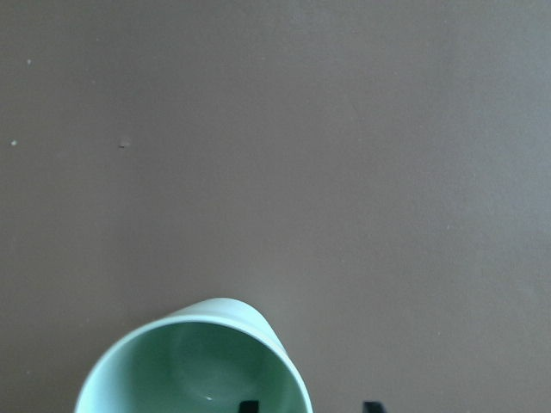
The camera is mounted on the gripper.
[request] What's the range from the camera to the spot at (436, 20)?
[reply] 22.0 cm.
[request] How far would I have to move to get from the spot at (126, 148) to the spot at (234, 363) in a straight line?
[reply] 12.8 cm.
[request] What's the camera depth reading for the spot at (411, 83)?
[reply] 21.9 cm.
